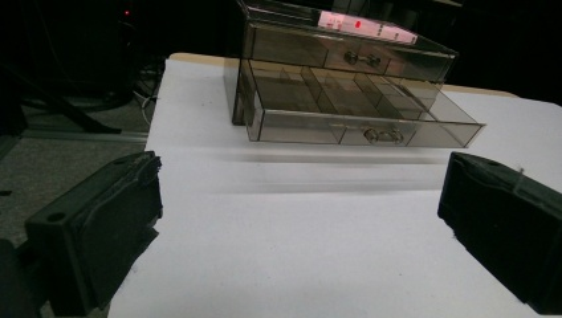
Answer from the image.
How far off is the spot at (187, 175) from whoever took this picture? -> The spot at (187, 175) sits about 22.8cm away.
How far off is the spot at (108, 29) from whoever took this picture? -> The spot at (108, 29) sits about 119.6cm away.
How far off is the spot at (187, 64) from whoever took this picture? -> The spot at (187, 64) sits about 39.3cm away.
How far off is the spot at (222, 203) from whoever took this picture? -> The spot at (222, 203) sits about 21.4cm away.
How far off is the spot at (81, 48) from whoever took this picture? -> The spot at (81, 48) sits about 121.2cm away.
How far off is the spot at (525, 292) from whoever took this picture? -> The spot at (525, 292) sits about 6.8cm away.
